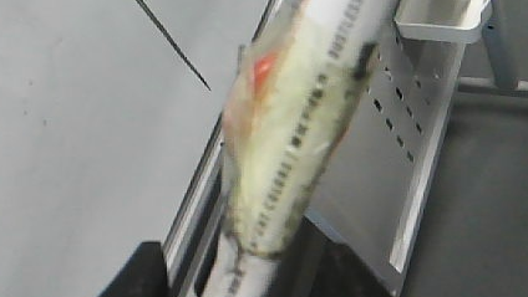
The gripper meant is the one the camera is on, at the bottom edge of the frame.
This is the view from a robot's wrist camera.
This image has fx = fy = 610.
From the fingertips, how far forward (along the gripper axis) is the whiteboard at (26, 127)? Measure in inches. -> Approx. 6.4 inches.
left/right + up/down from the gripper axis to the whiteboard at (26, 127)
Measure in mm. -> It's 95 millimetres left and 33 millimetres down in the gripper's frame.
